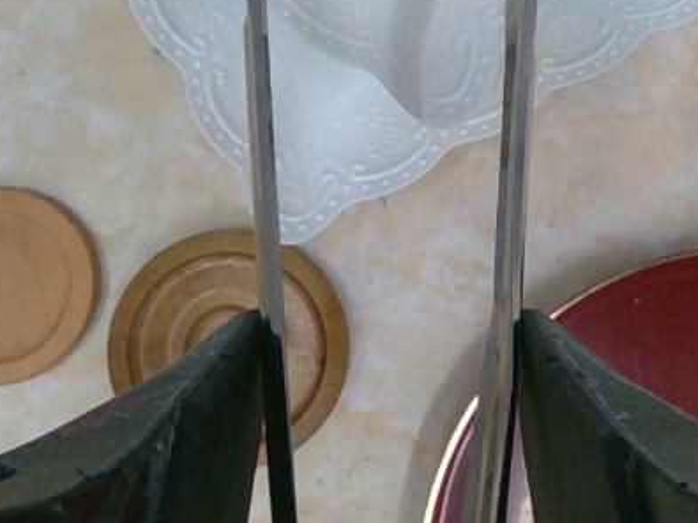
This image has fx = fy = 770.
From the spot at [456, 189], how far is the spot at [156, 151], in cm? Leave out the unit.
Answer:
14
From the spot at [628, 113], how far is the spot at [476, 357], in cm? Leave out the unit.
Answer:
14
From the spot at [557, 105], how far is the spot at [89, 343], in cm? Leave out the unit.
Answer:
25
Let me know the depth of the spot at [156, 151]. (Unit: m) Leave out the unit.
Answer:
0.37
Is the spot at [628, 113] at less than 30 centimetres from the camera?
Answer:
No.
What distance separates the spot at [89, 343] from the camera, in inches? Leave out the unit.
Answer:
15
